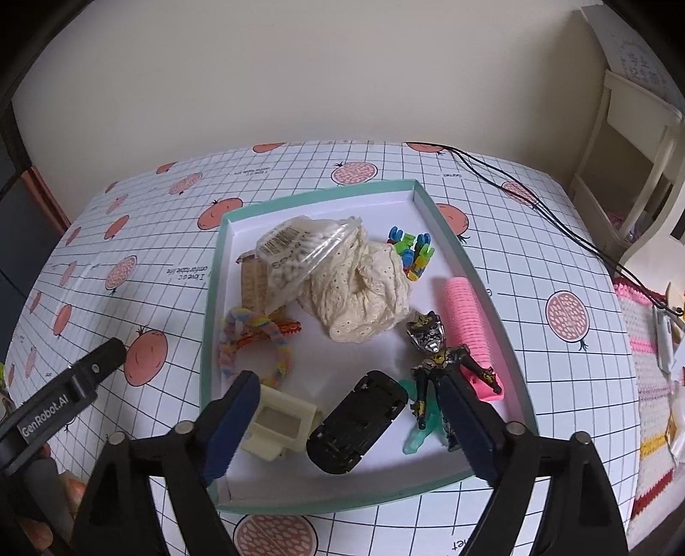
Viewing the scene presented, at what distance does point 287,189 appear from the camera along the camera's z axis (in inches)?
13.19

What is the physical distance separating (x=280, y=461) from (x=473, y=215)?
326 millimetres

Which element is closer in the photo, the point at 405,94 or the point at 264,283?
the point at 264,283

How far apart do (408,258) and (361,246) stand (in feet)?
0.12

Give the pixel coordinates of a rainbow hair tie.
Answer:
(257, 342)

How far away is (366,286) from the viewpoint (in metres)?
0.20

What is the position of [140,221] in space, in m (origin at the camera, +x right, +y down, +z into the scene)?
(-0.372, -0.144, 0.349)

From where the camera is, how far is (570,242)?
10.21 inches

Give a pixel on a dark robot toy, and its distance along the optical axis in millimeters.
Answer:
[437,359], 159 millimeters

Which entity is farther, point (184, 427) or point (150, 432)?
point (150, 432)

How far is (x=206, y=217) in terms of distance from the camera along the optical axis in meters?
0.32

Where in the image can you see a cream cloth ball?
(364, 295)

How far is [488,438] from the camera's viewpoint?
6.3 cm

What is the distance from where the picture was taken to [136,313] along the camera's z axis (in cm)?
24.1

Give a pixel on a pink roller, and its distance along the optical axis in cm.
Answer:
(467, 317), 18.5 cm

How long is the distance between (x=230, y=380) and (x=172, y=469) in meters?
0.15

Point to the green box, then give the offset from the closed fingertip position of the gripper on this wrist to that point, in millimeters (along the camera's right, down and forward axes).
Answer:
[471, 274], offset (105, -60, 79)

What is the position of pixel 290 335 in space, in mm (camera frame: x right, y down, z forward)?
(-47, 28, 213)

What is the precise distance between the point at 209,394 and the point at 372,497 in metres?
0.14

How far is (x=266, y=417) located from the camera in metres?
0.15

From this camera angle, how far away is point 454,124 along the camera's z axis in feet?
1.22

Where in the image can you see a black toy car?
[358,421]

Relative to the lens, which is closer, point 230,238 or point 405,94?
point 230,238
